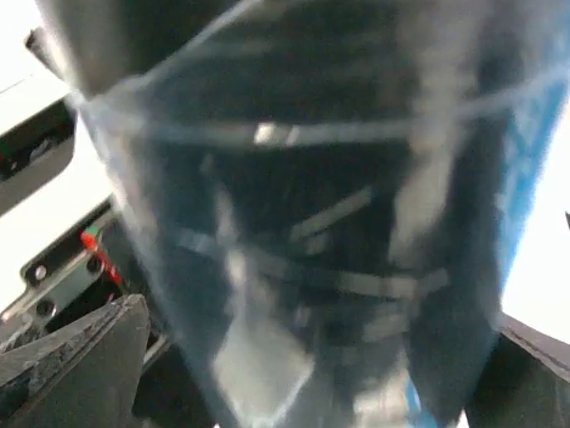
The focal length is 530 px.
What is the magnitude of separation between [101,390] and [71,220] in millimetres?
69

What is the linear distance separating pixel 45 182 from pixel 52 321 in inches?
1.66

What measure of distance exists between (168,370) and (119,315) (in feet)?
0.229

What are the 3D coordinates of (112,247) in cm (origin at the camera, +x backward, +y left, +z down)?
(-16.8, 5.5, 1.1)

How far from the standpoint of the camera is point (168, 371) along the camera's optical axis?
0.620 feet

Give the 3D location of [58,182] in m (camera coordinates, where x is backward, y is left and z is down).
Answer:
(-0.165, 0.070, -0.009)

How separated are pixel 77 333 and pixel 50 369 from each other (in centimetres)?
1.7

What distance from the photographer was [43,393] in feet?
0.294

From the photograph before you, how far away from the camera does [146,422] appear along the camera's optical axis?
153 mm

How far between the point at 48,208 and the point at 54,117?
0.110ft

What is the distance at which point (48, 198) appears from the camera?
16.3 centimetres

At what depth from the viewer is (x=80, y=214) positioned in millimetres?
167

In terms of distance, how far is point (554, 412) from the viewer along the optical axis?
84 mm

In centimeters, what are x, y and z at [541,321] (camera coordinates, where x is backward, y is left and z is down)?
(-44.8, -22.4, 9.4)

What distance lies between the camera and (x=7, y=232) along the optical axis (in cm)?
15.7

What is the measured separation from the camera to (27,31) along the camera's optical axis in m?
0.143

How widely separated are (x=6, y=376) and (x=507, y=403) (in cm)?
9.3

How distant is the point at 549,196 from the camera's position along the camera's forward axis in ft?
1.765
